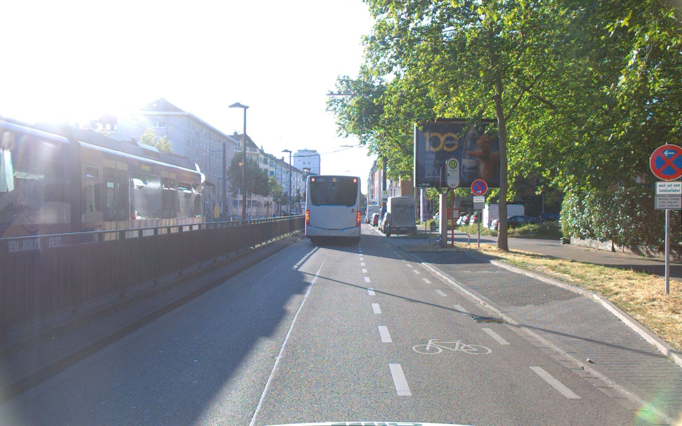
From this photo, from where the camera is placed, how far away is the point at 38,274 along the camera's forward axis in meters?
5.94

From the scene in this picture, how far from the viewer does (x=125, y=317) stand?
7.45 m

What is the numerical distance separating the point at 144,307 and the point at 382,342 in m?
3.56

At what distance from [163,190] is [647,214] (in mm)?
16776

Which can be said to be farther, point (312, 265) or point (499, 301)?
point (312, 265)

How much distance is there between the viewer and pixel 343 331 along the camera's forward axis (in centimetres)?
740

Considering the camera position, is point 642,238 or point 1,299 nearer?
point 1,299

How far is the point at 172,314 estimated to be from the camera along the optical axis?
8274 millimetres

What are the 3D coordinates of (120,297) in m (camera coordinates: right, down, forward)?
(-3.25, 1.20, 8.25)

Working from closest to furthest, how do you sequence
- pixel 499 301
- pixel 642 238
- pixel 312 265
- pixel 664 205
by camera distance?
pixel 499 301, pixel 312 265, pixel 664 205, pixel 642 238

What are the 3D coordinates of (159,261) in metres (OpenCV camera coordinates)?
(-3.18, 0.84, 9.76)

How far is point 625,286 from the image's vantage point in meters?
10.6

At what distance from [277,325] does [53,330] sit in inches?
111

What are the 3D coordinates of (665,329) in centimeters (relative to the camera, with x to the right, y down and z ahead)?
(398, 143, 715)

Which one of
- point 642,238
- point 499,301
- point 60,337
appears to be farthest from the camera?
point 642,238

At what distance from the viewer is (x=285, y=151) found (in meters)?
32.7

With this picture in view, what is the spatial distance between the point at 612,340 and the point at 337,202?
18978 mm

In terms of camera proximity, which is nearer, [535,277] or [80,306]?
[80,306]

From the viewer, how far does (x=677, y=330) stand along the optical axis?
6993 millimetres

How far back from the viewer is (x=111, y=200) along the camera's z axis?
14076 millimetres

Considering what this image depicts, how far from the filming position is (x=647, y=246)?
68.5 ft

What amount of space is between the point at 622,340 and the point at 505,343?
1.39m

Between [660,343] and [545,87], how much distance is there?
22824 millimetres
